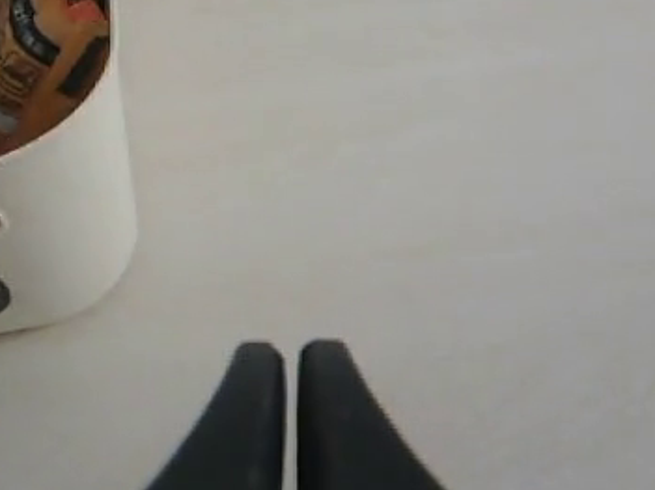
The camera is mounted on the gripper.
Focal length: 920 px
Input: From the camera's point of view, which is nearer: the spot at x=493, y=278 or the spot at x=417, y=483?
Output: The spot at x=417, y=483
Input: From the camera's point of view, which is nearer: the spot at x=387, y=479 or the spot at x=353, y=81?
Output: The spot at x=387, y=479
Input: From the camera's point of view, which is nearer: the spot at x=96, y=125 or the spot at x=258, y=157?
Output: The spot at x=96, y=125
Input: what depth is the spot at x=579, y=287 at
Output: Approx. 44.2 cm
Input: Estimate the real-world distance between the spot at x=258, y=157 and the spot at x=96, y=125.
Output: Approx. 16.3 cm
